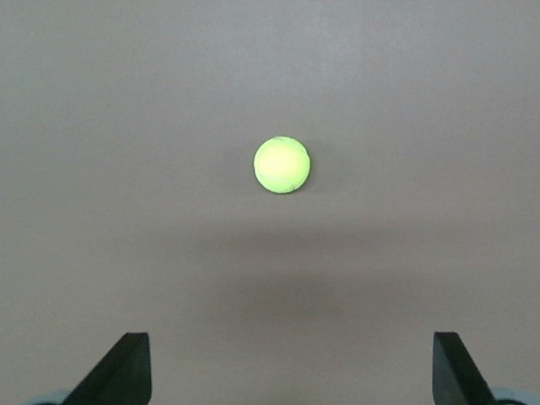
how far is the hand from the tennis ball at [283, 165] at the finger tips Around 391 mm
